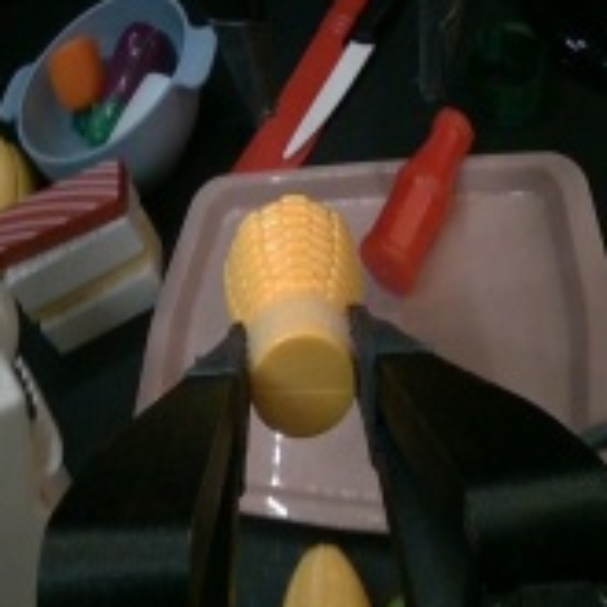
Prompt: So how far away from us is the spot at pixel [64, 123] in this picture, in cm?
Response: 32.3

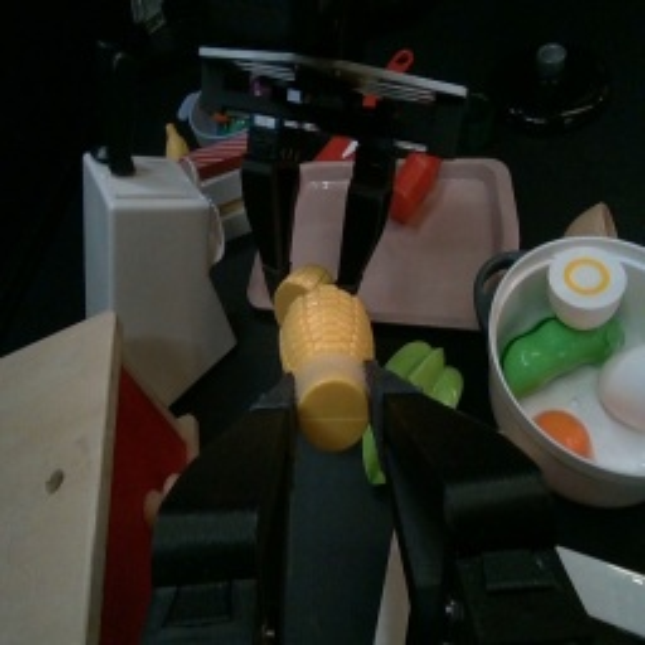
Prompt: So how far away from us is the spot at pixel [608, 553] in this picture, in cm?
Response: 19.3

